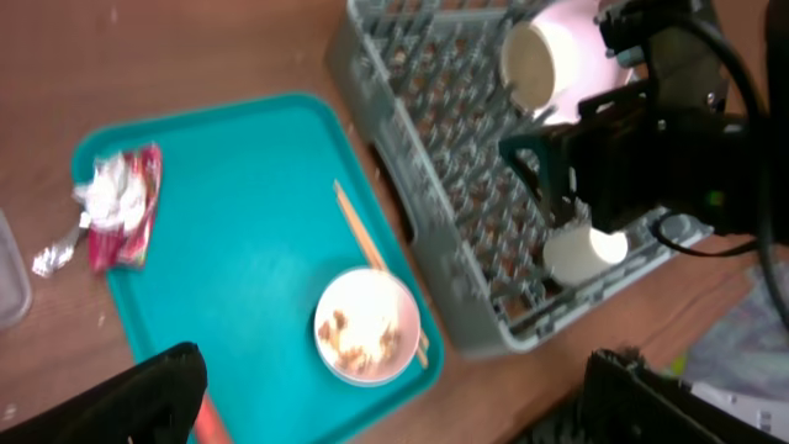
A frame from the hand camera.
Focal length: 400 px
1. Would taping a card over the right half of the image leave the red-and-white wrapper mostly uncovered?
1) no
2) yes
2
2. To reach the red-and-white wrapper from the image centre, should the gripper move towards or away from the image's left edge?
1) away from
2) towards
2
